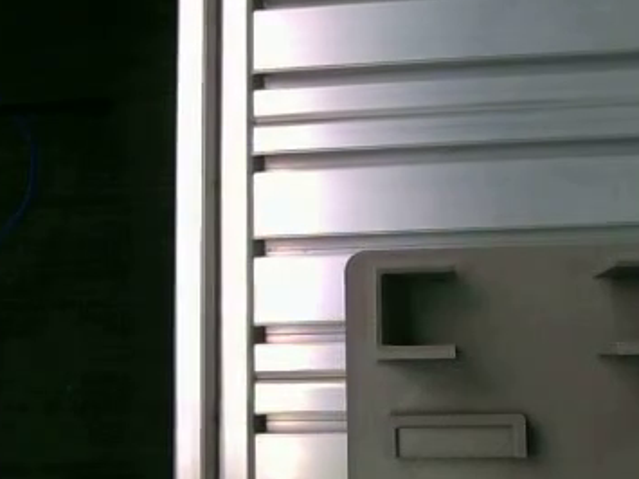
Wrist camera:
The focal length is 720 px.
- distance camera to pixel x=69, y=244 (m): 1.30
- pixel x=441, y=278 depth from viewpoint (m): 0.31
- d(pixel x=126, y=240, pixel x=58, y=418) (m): 0.33
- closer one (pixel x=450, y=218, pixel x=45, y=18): pixel x=450, y=218
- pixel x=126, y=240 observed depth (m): 1.29
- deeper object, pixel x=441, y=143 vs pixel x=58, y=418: pixel x=58, y=418
